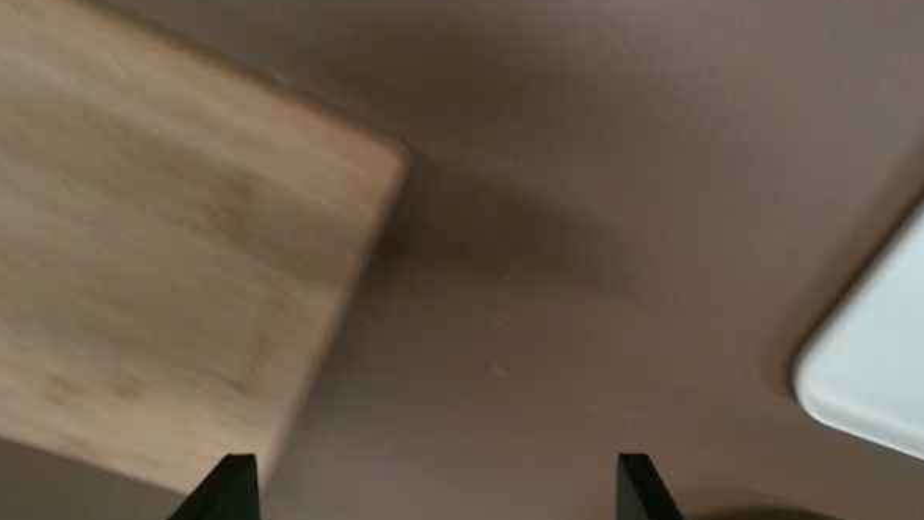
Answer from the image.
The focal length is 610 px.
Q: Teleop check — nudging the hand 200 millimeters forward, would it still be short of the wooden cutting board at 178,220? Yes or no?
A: No.
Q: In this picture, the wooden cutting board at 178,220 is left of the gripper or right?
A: Left.
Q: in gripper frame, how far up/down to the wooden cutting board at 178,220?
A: Up by 60 millimeters.
